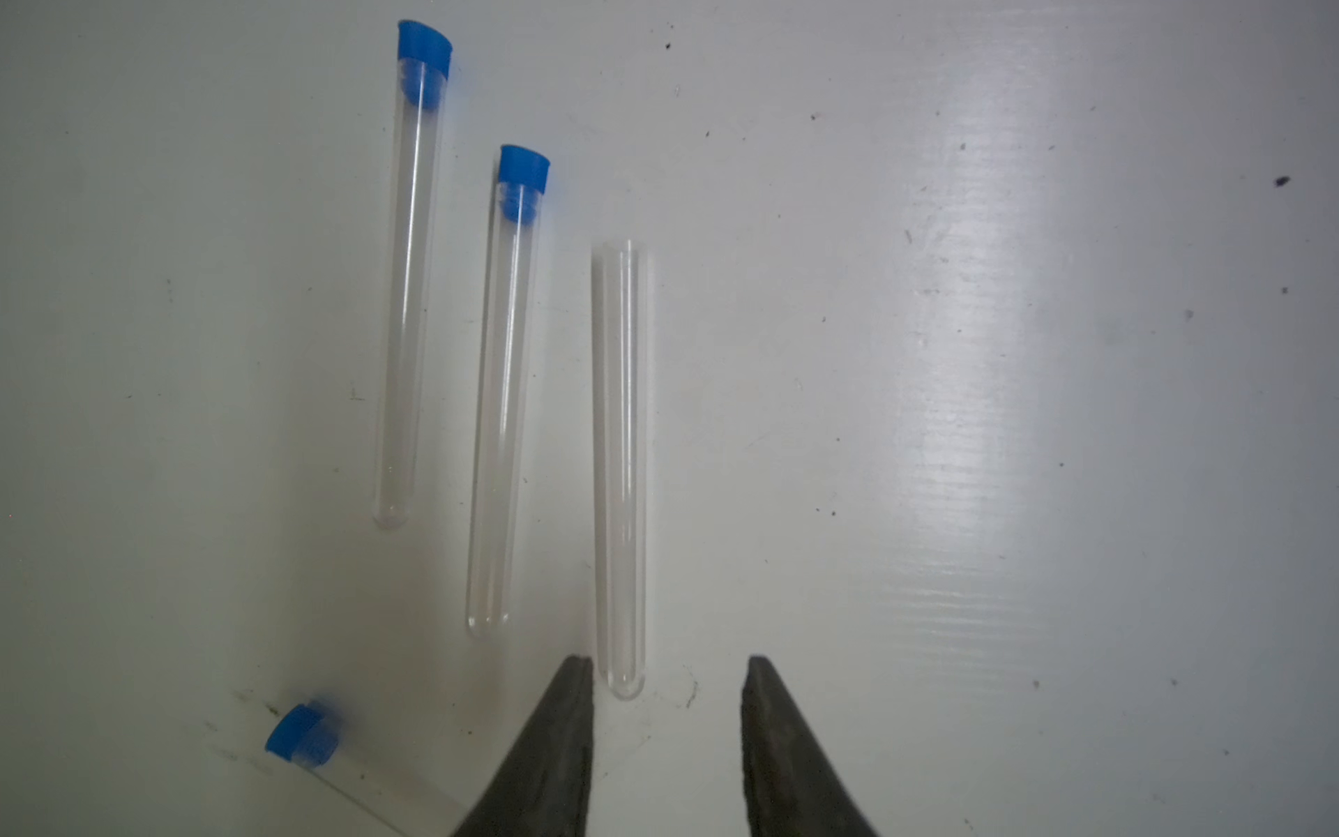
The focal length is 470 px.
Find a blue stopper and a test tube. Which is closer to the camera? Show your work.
Blue stopper: at (304, 739), depth ≈ 17.8 cm
Test tube: at (523, 169), depth ≈ 15.7 cm
Comparison: 15.7 < 17.8
Closer to the camera: test tube
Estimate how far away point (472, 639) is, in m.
0.180
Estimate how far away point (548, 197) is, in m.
0.167
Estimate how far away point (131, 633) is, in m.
0.195
